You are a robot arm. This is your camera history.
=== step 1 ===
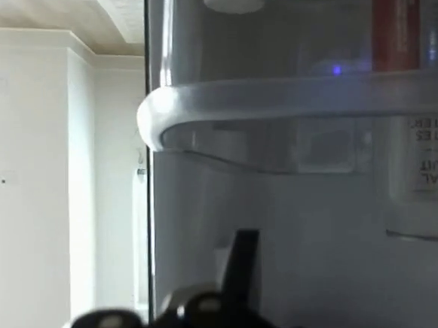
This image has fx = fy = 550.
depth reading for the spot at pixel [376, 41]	24.5 centimeters.
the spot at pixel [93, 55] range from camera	436.2 centimeters.
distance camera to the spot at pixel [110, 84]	443.1 centimeters.
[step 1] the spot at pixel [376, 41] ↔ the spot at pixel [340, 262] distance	11.9 centimeters.
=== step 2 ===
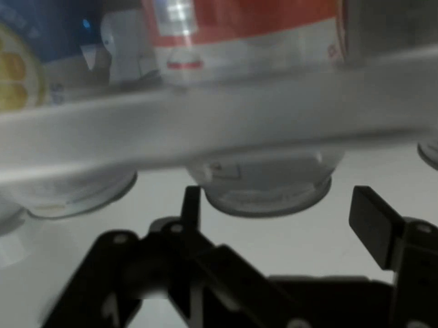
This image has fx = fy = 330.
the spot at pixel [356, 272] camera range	22.1 centimeters.
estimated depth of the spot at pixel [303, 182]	11.4 centimeters.
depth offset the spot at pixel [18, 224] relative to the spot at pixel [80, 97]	5.5 centimeters.
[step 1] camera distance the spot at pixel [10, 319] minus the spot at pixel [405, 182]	402.4 centimeters.
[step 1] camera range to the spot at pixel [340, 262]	29.2 centimeters.
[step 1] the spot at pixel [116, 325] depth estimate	10.9 centimeters.
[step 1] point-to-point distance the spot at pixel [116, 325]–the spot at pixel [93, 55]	442.5 centimeters.
